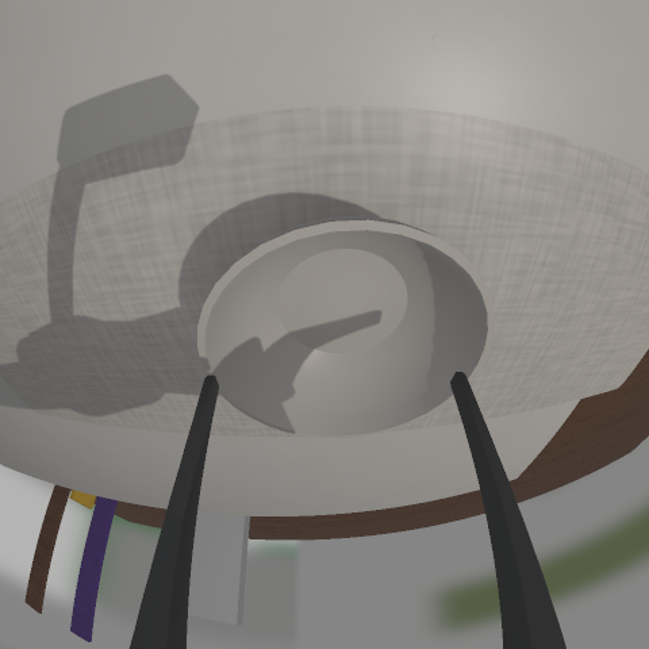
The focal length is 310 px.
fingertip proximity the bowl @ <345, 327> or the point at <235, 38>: the bowl @ <345, 327>
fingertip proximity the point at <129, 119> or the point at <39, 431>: the point at <129, 119>
